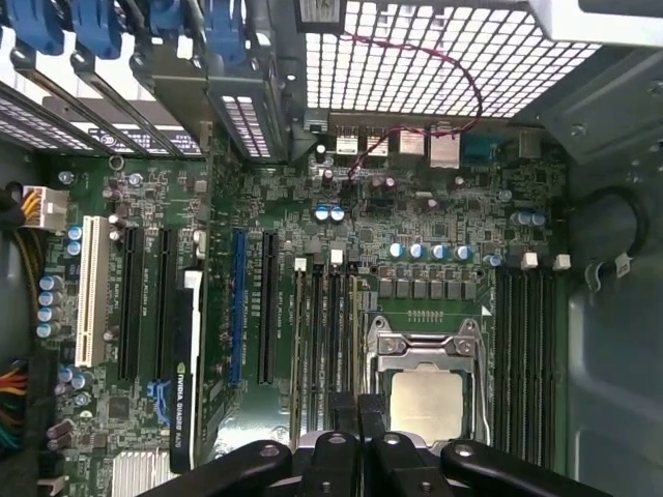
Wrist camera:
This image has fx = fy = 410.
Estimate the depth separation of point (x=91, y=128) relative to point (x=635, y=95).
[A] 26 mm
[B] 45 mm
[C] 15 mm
B

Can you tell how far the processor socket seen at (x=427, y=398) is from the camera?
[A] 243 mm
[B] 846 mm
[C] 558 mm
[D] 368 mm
A

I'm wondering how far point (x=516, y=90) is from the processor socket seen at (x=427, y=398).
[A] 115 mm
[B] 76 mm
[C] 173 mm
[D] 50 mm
C

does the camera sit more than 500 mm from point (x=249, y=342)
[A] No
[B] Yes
A

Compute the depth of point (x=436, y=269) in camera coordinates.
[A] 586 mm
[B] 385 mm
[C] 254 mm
C

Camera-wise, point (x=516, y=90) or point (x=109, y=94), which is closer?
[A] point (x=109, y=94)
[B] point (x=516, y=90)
A

